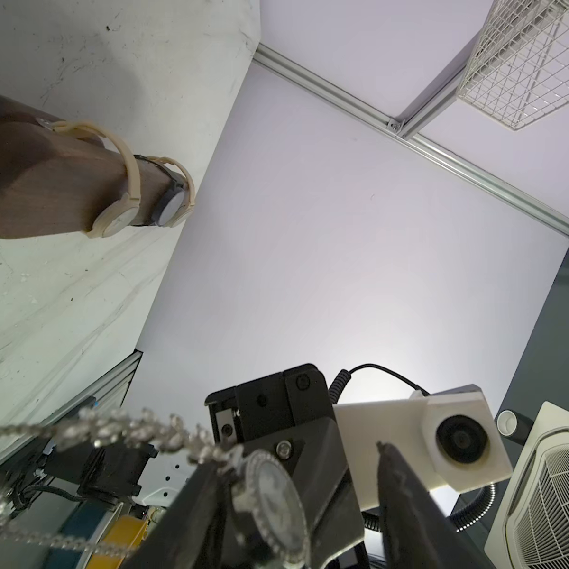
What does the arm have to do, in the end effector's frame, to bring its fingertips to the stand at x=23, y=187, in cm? left by 12.1, up by 6.0, forward by 7.5
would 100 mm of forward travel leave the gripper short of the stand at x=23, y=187 No.
